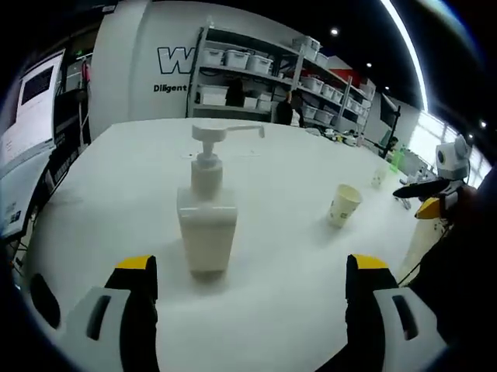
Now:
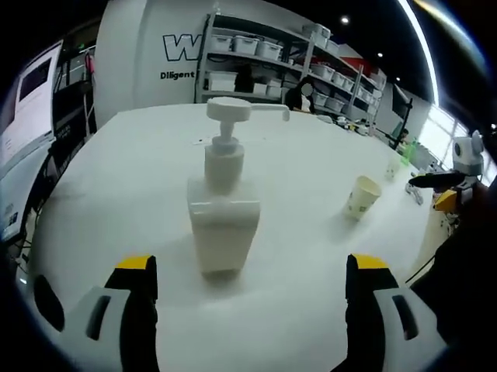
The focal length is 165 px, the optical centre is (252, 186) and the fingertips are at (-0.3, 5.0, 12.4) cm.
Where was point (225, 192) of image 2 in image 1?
[208, 199]
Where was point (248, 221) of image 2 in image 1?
[228, 224]
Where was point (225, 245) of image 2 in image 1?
[210, 244]
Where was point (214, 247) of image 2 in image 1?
[201, 248]
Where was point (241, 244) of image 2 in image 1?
[223, 245]
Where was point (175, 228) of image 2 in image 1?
[167, 231]
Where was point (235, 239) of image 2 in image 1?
[218, 240]
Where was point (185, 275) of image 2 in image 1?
[176, 274]
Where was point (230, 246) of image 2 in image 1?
[214, 247]
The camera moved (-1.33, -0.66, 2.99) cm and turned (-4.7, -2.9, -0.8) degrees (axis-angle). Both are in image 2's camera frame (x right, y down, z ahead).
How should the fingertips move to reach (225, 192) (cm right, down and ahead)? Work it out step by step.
In image 1: (208, 199)
Lens distortion: small
Without the rotation = (208, 199) rotated by (4.7, 2.9, 0.8) degrees = (217, 185)
Disparity in x = 217 − 225 = -8 px, too small to triangulate
Depth ≈ 13.2 cm
Right of the camera = (x − centre x) × depth / focal length = (225 − 252) × 13.2 / 165 = -2.2 cm
Down from the camera = (y − centre y) × depth / focal length = (192 − 186) × 13.2 / 165 = 0.5 cm
From the fingertips = (right, down, depth) − fingertips = (-2.2, 0.5, 13.2) − (-0.3, 5.0, 12.4) = (-1.9, -4.5, 0.8) cm
If I closed now, would that point be between the fingertips? no
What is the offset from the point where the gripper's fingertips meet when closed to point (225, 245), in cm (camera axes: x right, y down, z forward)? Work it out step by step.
In image 1: (210, 244)
Lens distortion: small
Without the rotation = (210, 244) rotated by (4.7, 2.9, 0.8) degrees = (219, 228)
Disparity in y = 228 − 245 = -17 px
Pixels from centre = 228 − 186 = 42 px
Depth = (focal length × move down − pixels from centre × move ahead) / disparity = (165 × (-0.66) − 42 × 2.99) / (-17) = (-108.9 − 125.58) / (-17) = -234.48 / (-17) = 13.8 cm
Right of the camera ≈ -2.4 cm
Down from the camera ≈ 5.2 cm
From the fingertips = (right, down, depth) − fingertips = (-2.4, 5.2, 13.8) − (-0.3, 5.0, 12.4) = (-2.1, 0.2, 1.4) cm
If I closed now, would that point be between the fingertips? maybe
